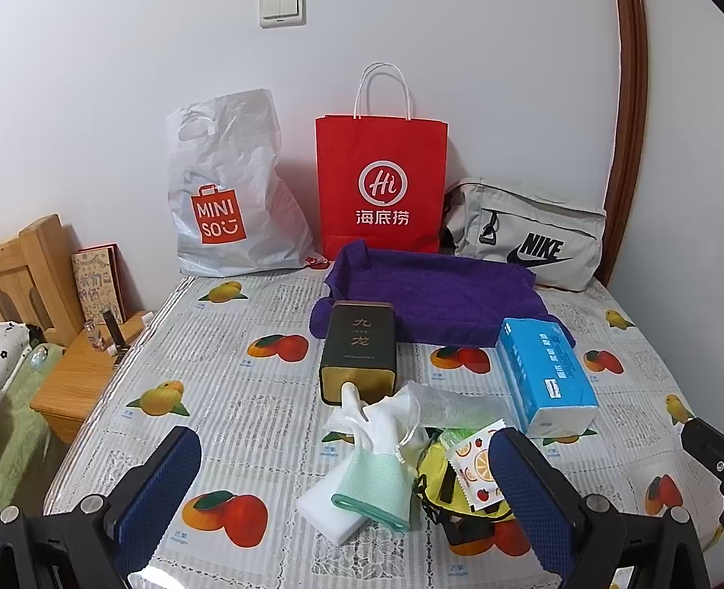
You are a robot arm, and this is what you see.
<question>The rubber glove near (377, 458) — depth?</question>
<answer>27.3 cm</answer>
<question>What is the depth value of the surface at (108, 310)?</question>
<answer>62.3 cm</answer>
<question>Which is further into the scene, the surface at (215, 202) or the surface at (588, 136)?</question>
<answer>the surface at (588, 136)</answer>
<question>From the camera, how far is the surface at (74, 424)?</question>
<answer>51.1 cm</answer>
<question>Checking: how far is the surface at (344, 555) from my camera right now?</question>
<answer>22.6 cm</answer>
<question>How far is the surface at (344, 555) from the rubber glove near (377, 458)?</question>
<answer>9.2 cm</answer>
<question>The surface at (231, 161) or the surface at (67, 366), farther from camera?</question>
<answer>the surface at (67, 366)</answer>
